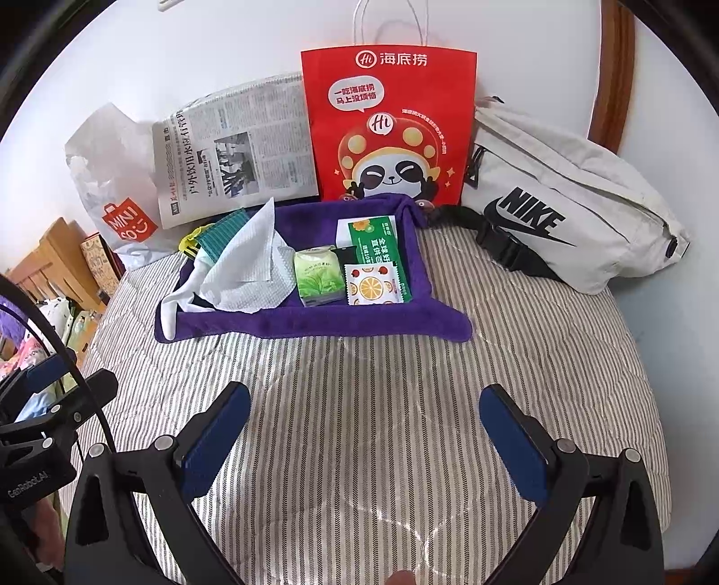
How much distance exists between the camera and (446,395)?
25.3cm

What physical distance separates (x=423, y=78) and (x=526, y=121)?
0.152 metres

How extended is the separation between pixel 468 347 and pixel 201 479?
0.276 meters

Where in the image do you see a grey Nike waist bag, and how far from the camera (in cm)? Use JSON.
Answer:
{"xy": [565, 198], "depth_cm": 27.2}

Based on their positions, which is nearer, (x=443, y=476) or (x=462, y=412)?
(x=443, y=476)

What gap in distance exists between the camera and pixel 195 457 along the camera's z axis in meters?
0.061

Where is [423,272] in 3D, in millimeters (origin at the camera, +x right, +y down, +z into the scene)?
(66, -38, 308)

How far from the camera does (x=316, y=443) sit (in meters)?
0.231

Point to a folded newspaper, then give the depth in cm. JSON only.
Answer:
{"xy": [233, 153], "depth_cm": 34.3}

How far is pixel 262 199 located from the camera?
0.401m

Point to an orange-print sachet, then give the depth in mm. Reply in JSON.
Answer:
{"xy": [370, 285], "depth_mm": 317}

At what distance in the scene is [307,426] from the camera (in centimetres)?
24.1

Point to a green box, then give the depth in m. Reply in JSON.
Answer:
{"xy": [376, 244], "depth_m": 0.341}

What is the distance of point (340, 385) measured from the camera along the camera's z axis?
267mm

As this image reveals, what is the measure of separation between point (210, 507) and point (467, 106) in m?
0.558

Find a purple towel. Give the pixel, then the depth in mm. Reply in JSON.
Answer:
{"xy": [314, 321], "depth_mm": 287}

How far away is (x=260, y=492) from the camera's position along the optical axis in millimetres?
199

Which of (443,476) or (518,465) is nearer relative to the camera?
(518,465)

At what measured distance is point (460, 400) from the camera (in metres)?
0.248

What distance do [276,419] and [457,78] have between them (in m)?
0.457

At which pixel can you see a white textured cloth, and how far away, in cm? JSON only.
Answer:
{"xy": [252, 265], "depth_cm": 32.4}

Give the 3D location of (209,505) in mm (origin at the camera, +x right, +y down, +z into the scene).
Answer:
(-153, 195, 185)

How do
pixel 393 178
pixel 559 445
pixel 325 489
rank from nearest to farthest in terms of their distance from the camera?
pixel 559 445 < pixel 325 489 < pixel 393 178
